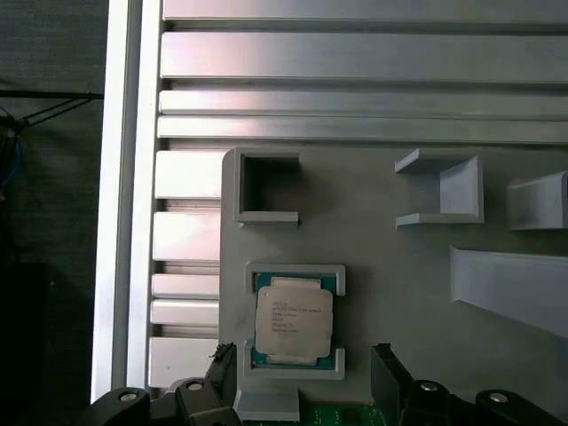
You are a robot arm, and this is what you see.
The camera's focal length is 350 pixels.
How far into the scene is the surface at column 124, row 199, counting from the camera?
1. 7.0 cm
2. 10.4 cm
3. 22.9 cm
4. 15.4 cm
3. 22.9 cm
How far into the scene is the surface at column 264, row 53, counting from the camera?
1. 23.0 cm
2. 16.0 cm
1. 23.0 cm
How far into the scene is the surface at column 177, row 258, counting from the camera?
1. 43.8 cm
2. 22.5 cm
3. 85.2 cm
2. 22.5 cm
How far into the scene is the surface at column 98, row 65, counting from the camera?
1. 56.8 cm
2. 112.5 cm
2. 112.5 cm
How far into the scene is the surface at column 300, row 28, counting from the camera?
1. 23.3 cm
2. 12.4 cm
1. 23.3 cm
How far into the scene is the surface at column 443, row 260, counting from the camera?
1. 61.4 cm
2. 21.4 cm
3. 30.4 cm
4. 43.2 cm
2. 21.4 cm
